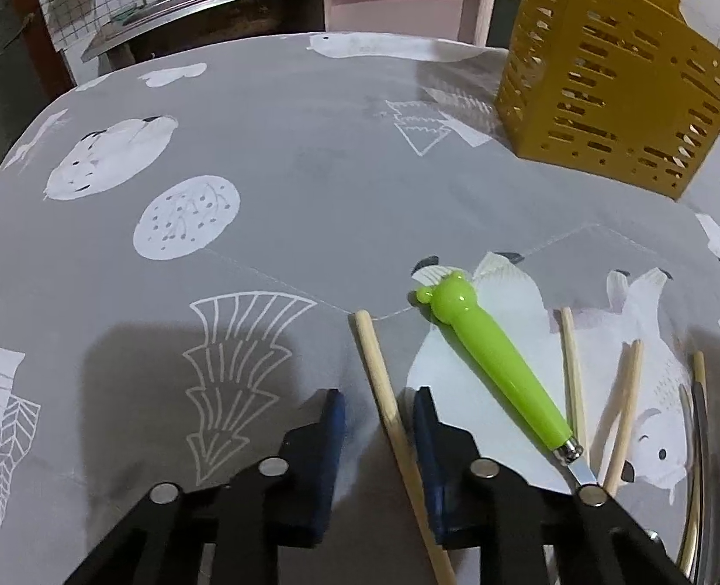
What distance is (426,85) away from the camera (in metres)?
0.24

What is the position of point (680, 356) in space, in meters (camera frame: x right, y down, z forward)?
(0.160, 0.029, 0.125)

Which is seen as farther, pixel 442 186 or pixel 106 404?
pixel 442 186

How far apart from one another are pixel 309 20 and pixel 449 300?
3.371 feet

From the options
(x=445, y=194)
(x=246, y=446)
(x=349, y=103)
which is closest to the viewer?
(x=246, y=446)

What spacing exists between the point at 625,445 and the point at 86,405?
0.735 feet

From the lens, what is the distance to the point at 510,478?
0.221ft

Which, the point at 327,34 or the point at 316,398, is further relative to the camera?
the point at 327,34

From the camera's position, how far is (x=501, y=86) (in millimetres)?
220

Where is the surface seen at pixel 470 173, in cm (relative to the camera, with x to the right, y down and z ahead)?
(6.0, -6.7, 18.6)

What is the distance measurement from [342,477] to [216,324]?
0.08m

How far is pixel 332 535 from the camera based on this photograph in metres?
0.10

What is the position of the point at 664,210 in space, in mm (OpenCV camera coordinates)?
(211, -62, 182)

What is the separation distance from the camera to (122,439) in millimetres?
111

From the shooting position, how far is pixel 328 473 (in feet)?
0.26

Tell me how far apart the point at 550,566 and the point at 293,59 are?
37.0cm

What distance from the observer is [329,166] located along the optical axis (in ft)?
0.61

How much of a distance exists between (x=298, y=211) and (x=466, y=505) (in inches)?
5.65

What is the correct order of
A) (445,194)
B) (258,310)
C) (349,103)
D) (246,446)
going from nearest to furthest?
1. (246,446)
2. (258,310)
3. (445,194)
4. (349,103)

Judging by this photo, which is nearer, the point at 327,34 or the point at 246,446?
the point at 246,446

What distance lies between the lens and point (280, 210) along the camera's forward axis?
0.558 feet

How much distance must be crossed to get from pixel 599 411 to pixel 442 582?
0.09 m

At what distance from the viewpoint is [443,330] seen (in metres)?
0.14
